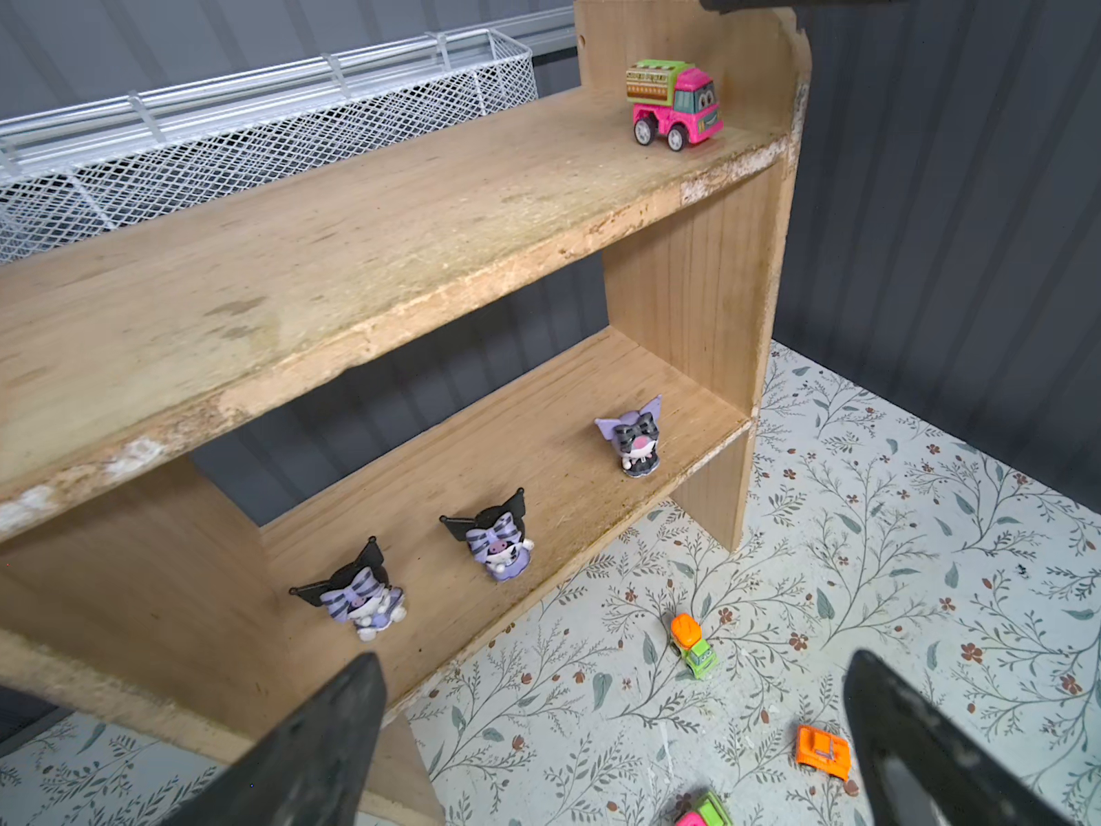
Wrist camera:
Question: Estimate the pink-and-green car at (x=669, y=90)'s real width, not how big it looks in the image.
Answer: 4.5 cm

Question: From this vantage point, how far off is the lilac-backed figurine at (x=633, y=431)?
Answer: 33.9 cm

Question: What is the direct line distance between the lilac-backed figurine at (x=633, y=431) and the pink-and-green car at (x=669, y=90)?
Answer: 19.6 cm

